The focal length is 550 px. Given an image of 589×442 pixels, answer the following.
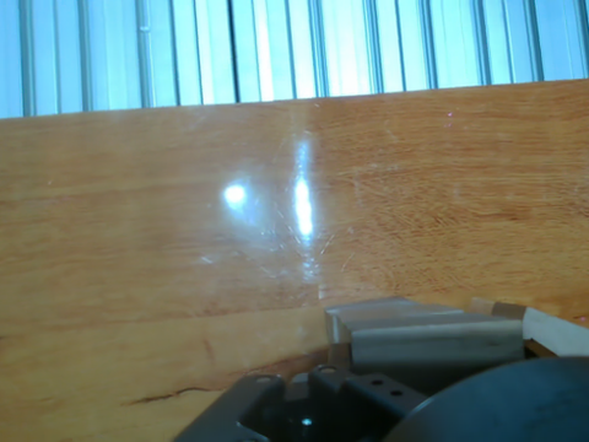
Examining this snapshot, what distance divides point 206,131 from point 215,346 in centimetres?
16.7

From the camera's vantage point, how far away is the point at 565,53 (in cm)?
45.2

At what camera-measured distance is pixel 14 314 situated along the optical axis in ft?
1.421

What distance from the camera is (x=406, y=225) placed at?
437 mm

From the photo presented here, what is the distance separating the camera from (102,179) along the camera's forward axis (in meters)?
0.442

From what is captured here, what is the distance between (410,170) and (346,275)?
0.326 ft

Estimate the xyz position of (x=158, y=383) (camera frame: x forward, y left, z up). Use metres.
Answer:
(0.427, 0.101, -0.122)

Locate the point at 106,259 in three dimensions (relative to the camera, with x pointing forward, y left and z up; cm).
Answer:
(43.6, 14.3, -2.9)

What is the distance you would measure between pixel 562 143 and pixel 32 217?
0.422 meters

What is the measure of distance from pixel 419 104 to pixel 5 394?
384 mm

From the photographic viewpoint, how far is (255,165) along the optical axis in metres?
0.442

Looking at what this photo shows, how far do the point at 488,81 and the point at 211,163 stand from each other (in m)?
0.237

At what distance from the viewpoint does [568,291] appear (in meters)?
0.431

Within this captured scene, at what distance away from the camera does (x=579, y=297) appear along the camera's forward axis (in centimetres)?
43.0

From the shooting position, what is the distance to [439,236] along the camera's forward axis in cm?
43.6

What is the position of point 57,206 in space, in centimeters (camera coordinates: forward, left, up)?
(44.0, 18.0, 1.1)

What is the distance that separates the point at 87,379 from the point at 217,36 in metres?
0.284

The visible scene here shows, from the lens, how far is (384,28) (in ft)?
1.492
